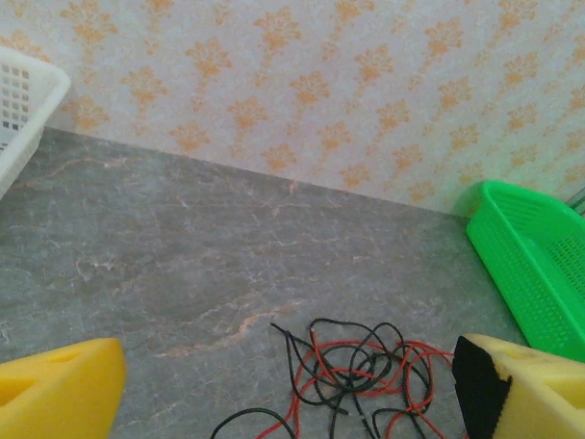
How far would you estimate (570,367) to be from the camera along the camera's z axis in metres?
0.073

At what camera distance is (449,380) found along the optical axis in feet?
1.599

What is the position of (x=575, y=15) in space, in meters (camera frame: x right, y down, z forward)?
(0.376, -0.270, 0.507)

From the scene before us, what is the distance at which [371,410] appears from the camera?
41.7 centimetres

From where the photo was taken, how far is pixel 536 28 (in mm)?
513

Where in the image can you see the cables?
(364, 369)

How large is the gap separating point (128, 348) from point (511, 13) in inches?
23.89

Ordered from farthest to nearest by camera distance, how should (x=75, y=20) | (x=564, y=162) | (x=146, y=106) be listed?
(x=564, y=162)
(x=146, y=106)
(x=75, y=20)

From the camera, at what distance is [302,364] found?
0.418 metres

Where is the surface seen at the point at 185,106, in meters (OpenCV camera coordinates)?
(-0.150, -0.158, 0.521)

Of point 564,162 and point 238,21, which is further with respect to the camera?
point 564,162

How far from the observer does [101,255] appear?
0.414 m

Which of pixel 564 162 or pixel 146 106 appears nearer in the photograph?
pixel 146 106

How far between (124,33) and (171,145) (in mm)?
166

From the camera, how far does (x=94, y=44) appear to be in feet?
1.461

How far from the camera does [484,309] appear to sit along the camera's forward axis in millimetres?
610

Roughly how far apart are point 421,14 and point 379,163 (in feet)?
0.778

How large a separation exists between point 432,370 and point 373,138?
34.9 centimetres
